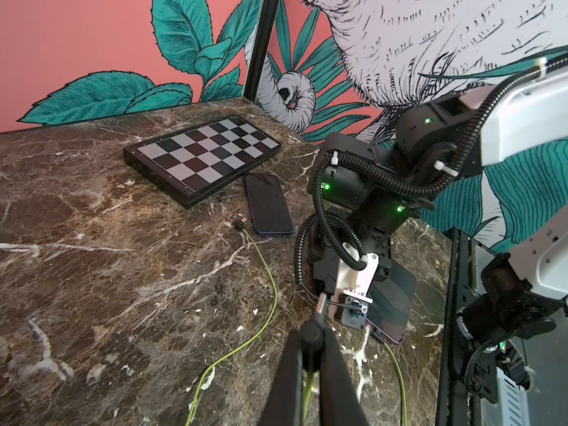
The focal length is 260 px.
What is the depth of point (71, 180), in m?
0.376
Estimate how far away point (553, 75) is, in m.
0.218
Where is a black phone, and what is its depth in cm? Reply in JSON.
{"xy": [270, 214], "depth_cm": 47.2}
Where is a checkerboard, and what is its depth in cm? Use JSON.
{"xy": [193, 160], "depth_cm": 46.2}
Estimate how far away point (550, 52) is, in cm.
49.5
